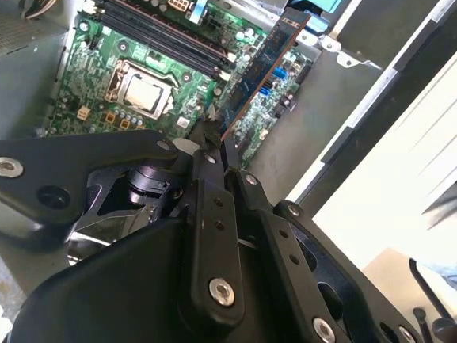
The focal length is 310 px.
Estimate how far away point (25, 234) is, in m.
0.06
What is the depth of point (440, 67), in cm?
18.8
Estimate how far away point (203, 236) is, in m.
0.07
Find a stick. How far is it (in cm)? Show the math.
Pixel: (263, 70)
Edge pixels: (222, 124), (299, 11)
Size in pixels = sqrt((299 - 222)^2 + (124 - 11)^2) = 137 px
True size: about 6.1 cm
Distance = focal length * true size / size in pixels = 310 * 6.1 / 137 = 13.8 cm
